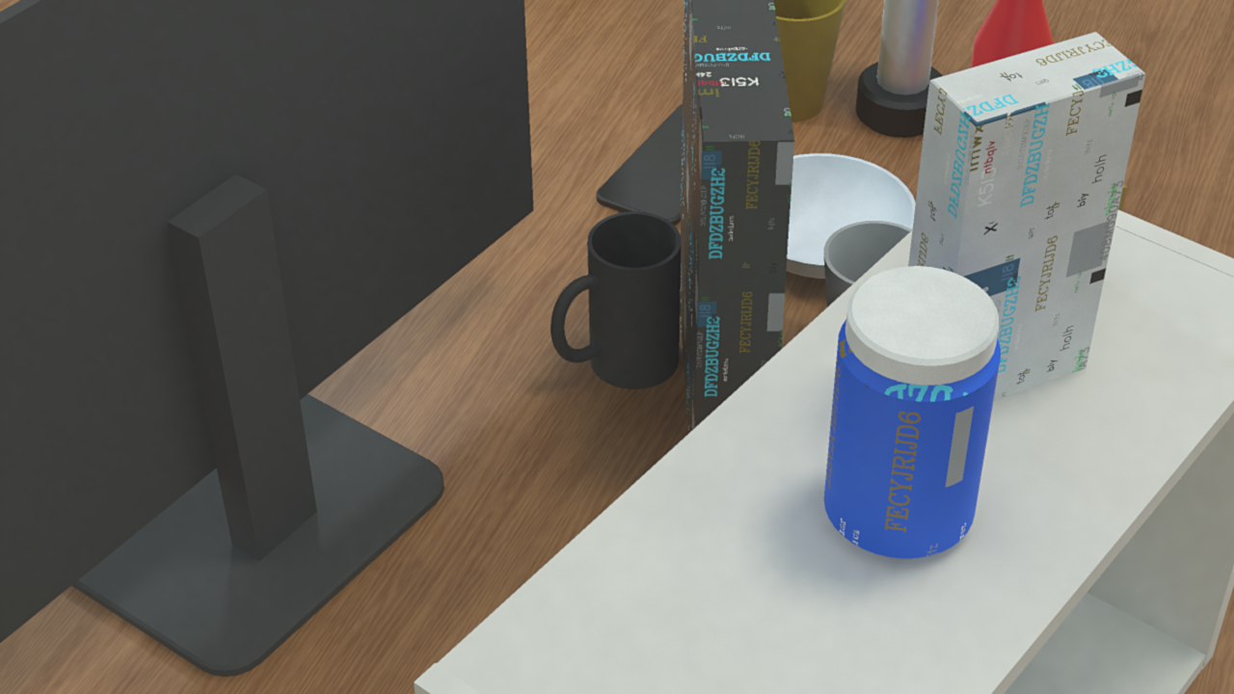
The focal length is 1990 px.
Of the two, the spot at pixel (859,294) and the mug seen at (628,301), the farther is the mug seen at (628,301).
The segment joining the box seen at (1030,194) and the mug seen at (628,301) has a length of 0.5 m.
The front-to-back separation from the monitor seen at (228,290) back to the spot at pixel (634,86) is 0.6 m.
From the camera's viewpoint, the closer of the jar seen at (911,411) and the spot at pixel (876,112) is the jar seen at (911,411).
